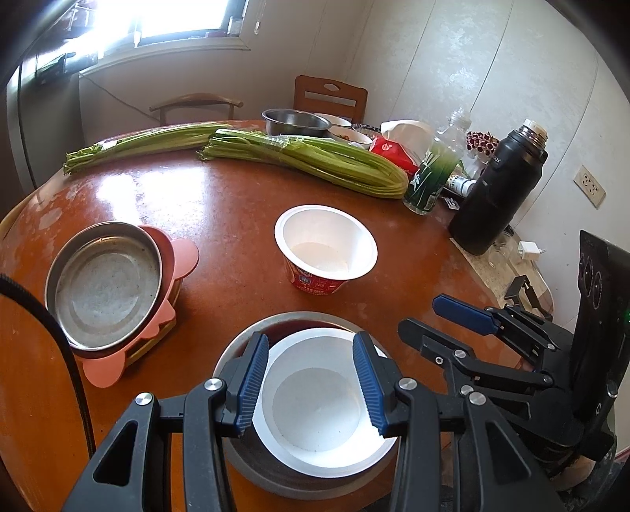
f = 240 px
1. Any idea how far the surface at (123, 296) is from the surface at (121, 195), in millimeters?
Around 232 millimeters, point to point.
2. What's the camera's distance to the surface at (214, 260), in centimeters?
The camera is 26.0 centimeters from the surface at (214, 260).
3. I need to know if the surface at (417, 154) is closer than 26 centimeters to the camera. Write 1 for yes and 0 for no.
0
